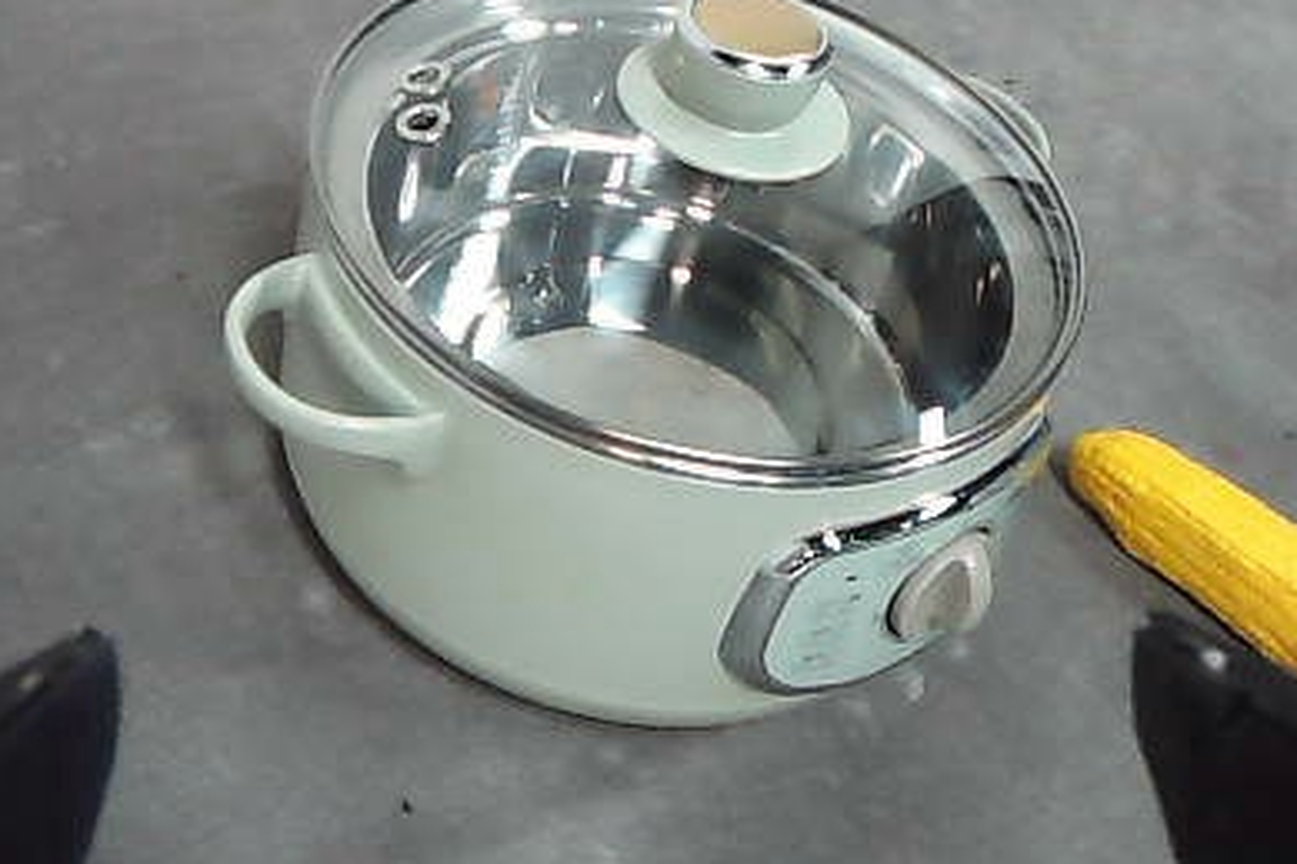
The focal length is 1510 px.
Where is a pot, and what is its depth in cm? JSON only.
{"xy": [681, 295], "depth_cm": 57.7}
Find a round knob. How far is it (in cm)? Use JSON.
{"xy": [948, 595], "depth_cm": 43.2}
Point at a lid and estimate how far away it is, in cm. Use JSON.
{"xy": [695, 221], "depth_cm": 55.6}
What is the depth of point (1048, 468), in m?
0.602
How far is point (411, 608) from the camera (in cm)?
45.4
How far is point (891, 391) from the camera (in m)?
0.543
